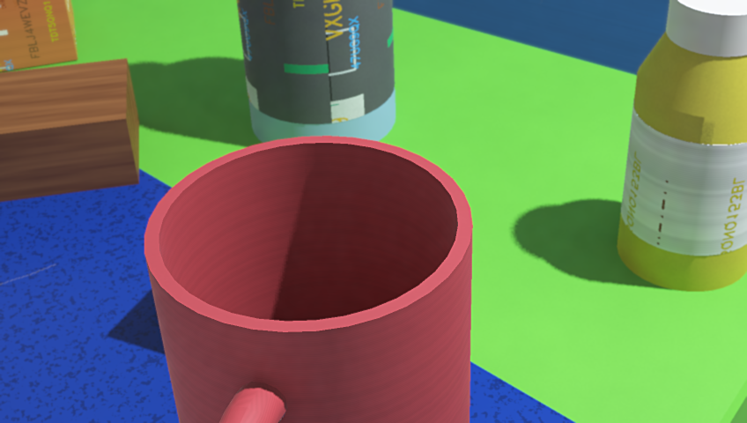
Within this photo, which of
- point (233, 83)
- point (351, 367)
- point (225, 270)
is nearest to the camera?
point (351, 367)

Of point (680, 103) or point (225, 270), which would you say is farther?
point (680, 103)

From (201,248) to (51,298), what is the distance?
0.133 m

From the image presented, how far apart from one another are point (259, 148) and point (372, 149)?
0.026 metres

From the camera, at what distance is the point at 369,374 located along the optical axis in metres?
0.207

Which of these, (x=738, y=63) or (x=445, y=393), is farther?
(x=738, y=63)

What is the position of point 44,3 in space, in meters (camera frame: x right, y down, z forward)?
(-0.146, -0.092, 0.482)

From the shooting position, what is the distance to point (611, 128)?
17.13 inches

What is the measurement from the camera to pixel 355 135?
1.392ft

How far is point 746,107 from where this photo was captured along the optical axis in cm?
31.3

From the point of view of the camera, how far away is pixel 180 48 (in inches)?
19.99

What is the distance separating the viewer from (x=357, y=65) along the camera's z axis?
408 millimetres

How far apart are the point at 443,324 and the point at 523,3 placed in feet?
1.578

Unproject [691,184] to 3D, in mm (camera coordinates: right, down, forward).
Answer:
(96, -8, 328)

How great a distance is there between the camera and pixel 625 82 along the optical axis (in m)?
0.465

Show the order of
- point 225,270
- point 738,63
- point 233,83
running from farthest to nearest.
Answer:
point 233,83 → point 738,63 → point 225,270

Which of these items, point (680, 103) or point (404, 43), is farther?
point (404, 43)

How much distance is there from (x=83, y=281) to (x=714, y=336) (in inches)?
8.15

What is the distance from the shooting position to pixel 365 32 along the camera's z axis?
15.84 inches

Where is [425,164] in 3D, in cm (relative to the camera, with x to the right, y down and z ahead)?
(1.2, -1.0, 24.1)

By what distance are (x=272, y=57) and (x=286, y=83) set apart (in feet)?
0.036

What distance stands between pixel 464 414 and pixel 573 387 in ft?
0.280

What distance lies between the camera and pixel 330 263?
0.271 metres
